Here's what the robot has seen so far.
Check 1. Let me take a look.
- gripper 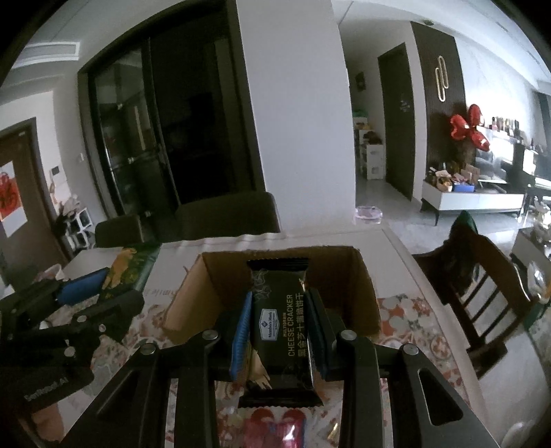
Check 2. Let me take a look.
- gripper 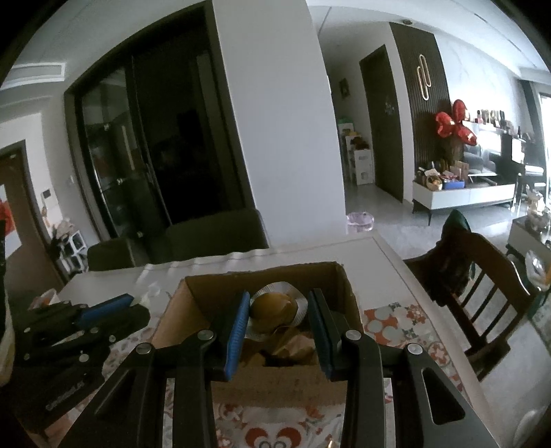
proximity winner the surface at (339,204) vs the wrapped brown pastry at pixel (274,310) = wrapped brown pastry at pixel (274,310)
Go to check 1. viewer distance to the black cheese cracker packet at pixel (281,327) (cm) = 9.9
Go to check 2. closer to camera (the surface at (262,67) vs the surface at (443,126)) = surface at (262,67)
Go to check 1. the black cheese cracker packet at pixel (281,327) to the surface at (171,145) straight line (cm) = 167.7
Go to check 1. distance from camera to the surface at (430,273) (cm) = 47.9
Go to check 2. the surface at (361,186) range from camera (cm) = 328.6
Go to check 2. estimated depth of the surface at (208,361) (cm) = 6.7
